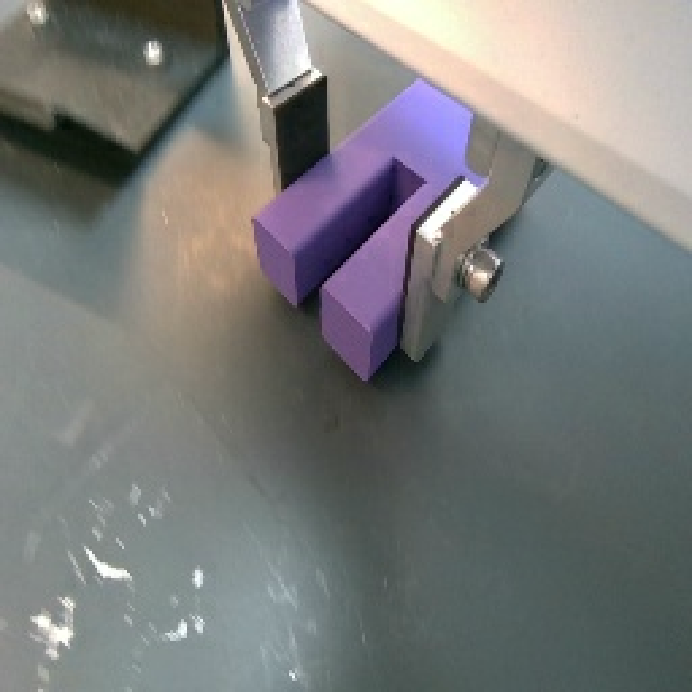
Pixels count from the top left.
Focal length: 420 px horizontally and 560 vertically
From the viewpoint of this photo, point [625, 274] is 6.3 inches away.
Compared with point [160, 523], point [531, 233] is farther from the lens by 2.0 inches.
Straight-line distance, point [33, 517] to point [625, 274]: 8.2 inches.
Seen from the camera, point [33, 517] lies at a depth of 4.7 inches.
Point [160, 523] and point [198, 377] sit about 1.4 inches from each other.
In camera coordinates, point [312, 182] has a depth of 5.8 inches.
